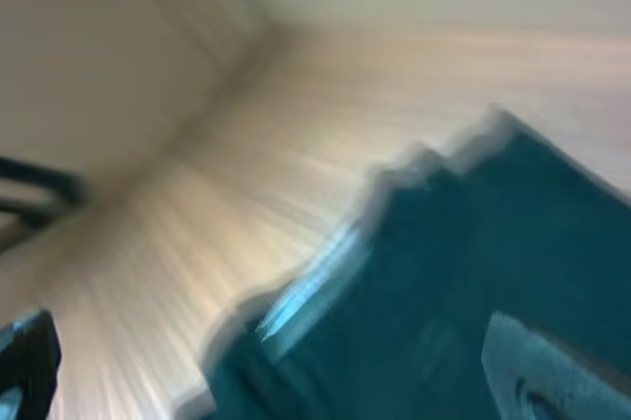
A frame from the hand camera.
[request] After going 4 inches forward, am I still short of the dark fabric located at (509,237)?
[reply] yes
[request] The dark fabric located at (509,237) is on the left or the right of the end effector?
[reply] right
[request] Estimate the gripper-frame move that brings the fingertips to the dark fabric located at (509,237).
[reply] right 5.9 inches, down 3.5 inches, forward 7.0 inches
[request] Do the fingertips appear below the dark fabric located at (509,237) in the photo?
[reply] yes
